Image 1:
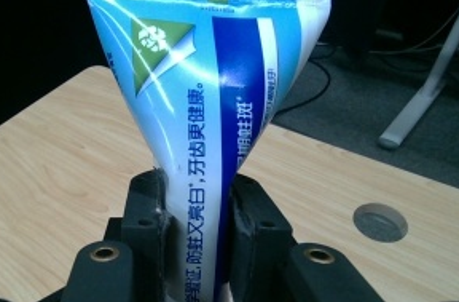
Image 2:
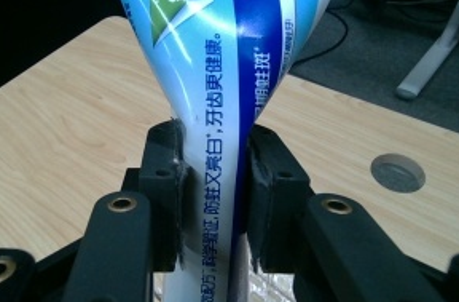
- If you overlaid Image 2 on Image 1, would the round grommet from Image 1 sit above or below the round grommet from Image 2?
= below
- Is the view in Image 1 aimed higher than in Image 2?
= yes
